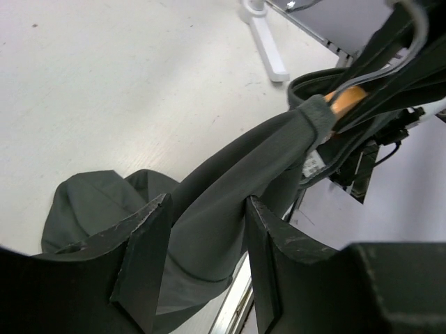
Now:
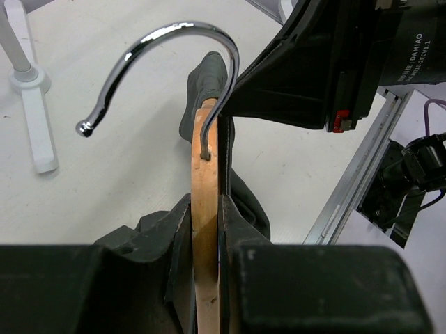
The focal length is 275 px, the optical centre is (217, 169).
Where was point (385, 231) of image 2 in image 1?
[345, 188]
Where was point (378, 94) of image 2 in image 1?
[331, 52]
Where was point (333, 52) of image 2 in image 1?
moved
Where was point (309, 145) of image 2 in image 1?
[267, 107]
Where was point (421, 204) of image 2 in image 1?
[376, 160]
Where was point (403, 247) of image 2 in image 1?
[362, 202]
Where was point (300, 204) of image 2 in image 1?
hidden
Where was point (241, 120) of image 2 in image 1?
[193, 82]
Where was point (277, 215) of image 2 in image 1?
hidden
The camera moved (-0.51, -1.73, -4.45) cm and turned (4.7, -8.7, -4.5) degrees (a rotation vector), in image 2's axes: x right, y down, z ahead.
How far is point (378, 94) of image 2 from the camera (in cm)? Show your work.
Match in image 1: (331, 52)
Lens distortion: small
With the camera's turn undone = (331, 52) rotated by (-4.7, 8.7, 4.5) degrees = (388, 81)
Parallax in y = 81 - 94 = -13 px
Pixels from centre = 81 - 169 = -88 px
Depth = (focal length · move down - pixels from centre · move ahead) / parallax = (275 · (-1.73) - (-88) · (-4.45)) / (-13) = (-475.75 - 391.6) / (-13) = -867.35 / (-13) = 66.7 cm
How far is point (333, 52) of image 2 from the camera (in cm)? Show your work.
Match in image 1: it moved, so can't triangulate
Depth by eye ≈ 15.7 cm
